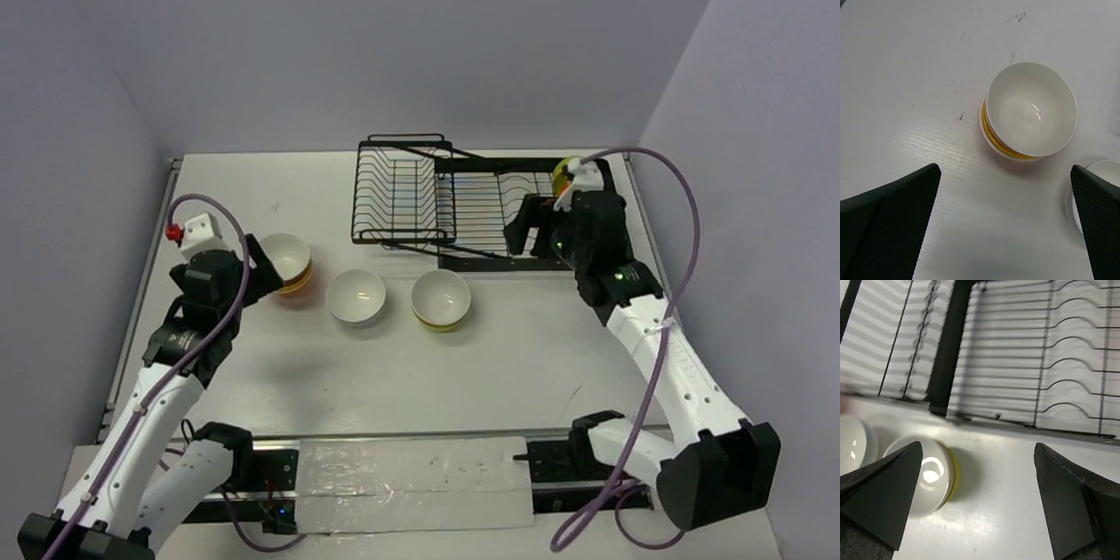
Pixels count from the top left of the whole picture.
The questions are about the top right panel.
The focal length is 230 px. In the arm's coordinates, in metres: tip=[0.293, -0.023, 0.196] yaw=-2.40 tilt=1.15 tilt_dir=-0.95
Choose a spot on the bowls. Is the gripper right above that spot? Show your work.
Bowls: pixel (1031, 111)
Where the gripper would land: (975, 185)
Gap right in the picture ≈ 0.065 m
Gap up in the picture ≈ 0.098 m
Picture right, in the arm's axes = (cos(yaw), sin(yaw)) = (cos(-2.40), sin(-2.40)) = (-0.737, -0.675)
Picture up, in the arm's axes = (-sin(yaw), cos(yaw)) = (0.675, -0.737)
Move = gap right × picture right + gap up × picture up = 0.065 × (-0.737, -0.675) + 0.098 × (0.675, -0.737) = (0.018, -0.116) m
Target = tip + move = (0.293, -0.023) + (0.018, -0.116) = (0.311, -0.139) m
Length of the move = √(0.018² + (-0.116)²) = 0.117 m
Lined up (within 0.02 m)? 0.117 ≥ 0.02, so no
